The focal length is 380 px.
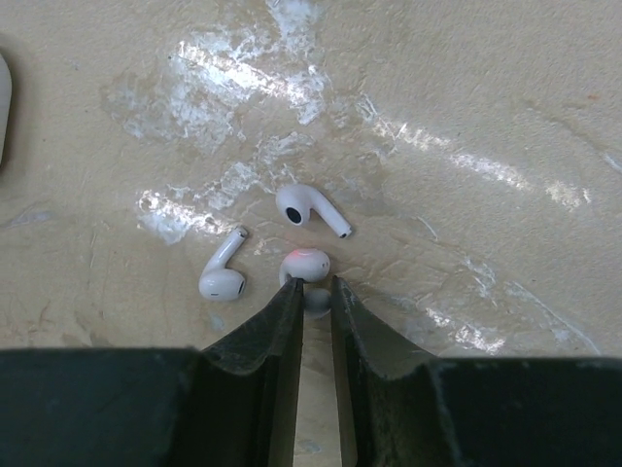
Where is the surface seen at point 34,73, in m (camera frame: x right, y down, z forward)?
(-0.126, -0.073, 0.167)

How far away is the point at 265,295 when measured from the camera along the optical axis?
163 mm

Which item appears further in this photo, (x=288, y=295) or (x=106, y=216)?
(x=106, y=216)

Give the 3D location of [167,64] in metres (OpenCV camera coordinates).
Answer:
(-0.062, -0.072, 0.156)

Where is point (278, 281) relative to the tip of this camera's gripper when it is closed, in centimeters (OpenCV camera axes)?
(-1.6, 0.0, 1.2)

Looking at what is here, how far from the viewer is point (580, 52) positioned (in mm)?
131

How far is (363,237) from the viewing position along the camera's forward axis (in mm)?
153

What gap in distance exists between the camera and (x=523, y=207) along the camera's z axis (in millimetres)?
141

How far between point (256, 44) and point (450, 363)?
5.89 inches

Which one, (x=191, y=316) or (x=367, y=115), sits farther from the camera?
(x=191, y=316)

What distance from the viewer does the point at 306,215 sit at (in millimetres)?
142

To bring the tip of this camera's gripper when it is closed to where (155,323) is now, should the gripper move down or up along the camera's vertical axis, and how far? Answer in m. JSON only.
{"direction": "down", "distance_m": 0.021}

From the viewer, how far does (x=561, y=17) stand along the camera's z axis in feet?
0.43

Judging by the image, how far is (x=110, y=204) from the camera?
170mm

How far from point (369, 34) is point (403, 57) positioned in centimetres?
1.6

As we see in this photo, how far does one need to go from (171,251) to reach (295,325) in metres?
0.09

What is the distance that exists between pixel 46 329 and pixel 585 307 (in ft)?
0.78

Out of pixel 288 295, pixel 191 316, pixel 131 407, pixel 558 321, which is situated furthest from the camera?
pixel 191 316

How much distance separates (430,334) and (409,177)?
6.3 centimetres

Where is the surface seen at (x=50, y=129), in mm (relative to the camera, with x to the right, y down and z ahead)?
(-121, -49, 170)

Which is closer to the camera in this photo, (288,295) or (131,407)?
(131,407)

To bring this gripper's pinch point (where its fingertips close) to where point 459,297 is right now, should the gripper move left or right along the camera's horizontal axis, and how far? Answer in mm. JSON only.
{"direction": "right", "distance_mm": 57}

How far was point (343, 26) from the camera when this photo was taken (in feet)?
0.47

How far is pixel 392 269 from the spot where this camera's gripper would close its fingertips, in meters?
0.03

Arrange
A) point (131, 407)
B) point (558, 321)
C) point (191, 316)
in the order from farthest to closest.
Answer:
point (191, 316), point (558, 321), point (131, 407)

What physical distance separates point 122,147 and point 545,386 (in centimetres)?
17.7

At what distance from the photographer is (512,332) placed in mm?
148
